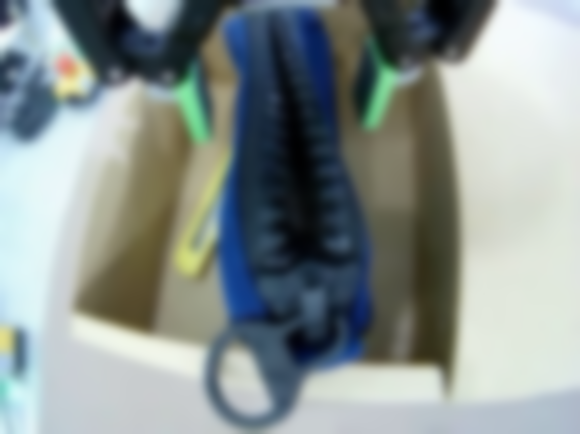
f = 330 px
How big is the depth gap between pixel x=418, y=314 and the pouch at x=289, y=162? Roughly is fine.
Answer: 6 cm
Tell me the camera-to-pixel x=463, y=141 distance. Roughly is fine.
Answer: 13 cm
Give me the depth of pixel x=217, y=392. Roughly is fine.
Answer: 11 cm
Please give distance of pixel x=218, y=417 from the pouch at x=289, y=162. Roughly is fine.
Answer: 18 cm
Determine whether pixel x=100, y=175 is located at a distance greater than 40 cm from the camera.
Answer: no
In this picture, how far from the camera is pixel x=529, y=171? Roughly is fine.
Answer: 12 cm
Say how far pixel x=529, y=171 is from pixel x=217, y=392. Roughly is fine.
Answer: 17 cm
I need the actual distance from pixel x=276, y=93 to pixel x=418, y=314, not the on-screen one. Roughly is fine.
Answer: 14 cm
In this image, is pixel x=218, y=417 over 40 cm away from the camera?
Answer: no
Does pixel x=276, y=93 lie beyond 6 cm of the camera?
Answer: yes
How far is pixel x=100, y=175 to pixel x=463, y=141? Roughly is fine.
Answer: 19 cm
